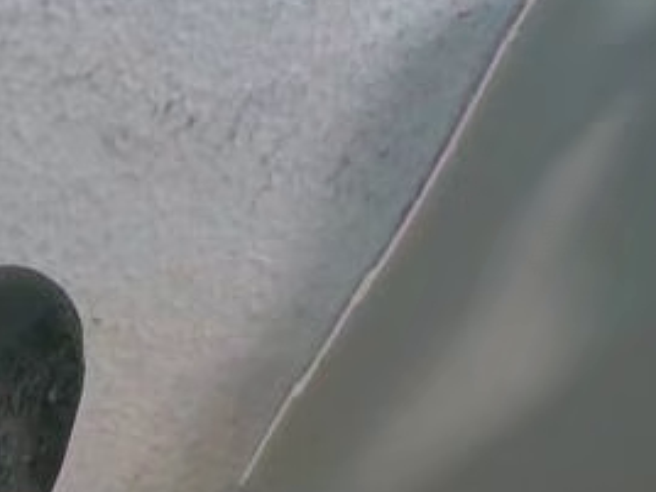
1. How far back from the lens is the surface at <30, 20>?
16.3 cm
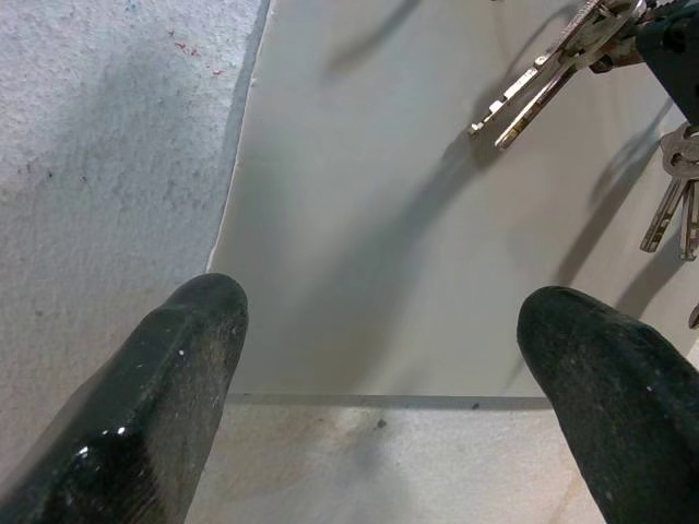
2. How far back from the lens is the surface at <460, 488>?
26.5 cm
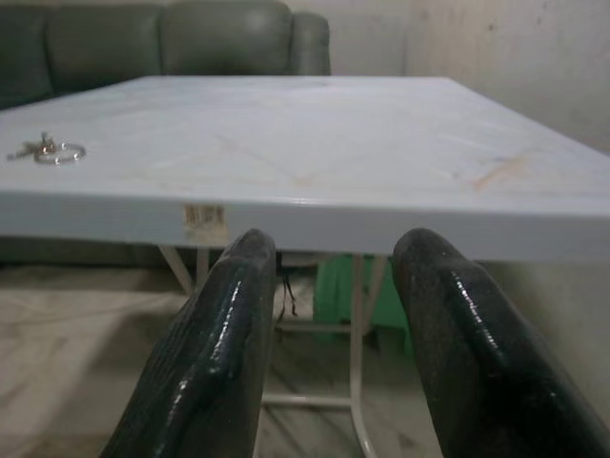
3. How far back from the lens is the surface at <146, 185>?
30.9 cm
